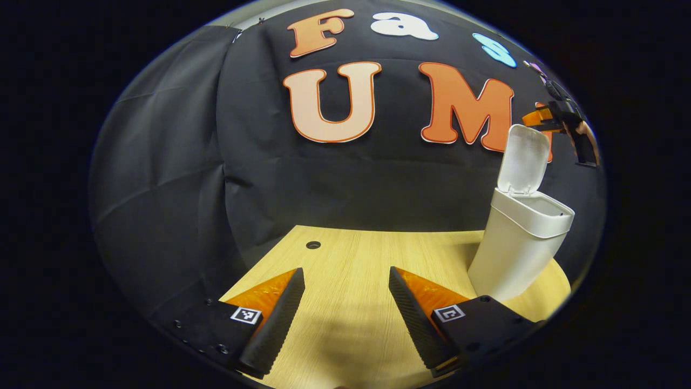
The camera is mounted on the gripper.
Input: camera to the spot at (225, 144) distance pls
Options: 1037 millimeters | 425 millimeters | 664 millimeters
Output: 425 millimeters
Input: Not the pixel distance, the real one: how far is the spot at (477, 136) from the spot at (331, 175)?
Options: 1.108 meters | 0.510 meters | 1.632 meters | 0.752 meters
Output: 0.510 meters
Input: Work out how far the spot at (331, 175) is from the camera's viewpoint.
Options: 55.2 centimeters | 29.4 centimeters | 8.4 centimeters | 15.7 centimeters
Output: 55.2 centimeters
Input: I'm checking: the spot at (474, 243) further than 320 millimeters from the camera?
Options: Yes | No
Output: Yes
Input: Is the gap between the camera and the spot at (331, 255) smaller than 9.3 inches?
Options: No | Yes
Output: No
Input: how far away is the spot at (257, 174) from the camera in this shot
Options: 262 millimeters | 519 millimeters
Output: 519 millimeters
